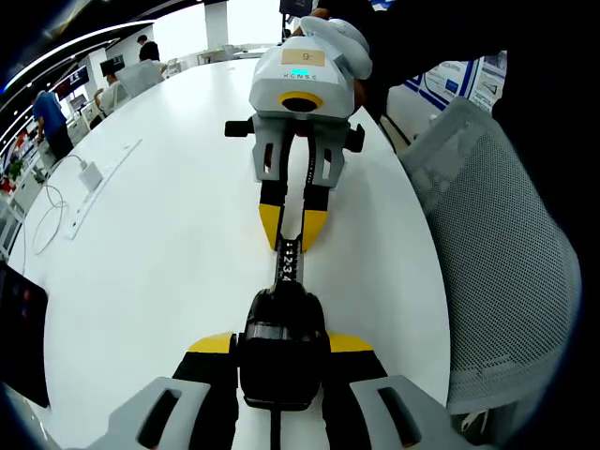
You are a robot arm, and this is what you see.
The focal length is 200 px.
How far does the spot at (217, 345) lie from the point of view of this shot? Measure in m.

It's about 0.085 meters away.

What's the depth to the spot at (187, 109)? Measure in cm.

I'd say 43.8 centimeters.

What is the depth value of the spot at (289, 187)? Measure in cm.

Close to 25.9 centimeters.

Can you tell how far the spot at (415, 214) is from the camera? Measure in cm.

24.8 centimeters.

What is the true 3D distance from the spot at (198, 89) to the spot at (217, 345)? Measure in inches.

I'd say 34.0 inches.

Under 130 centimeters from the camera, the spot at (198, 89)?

Yes.

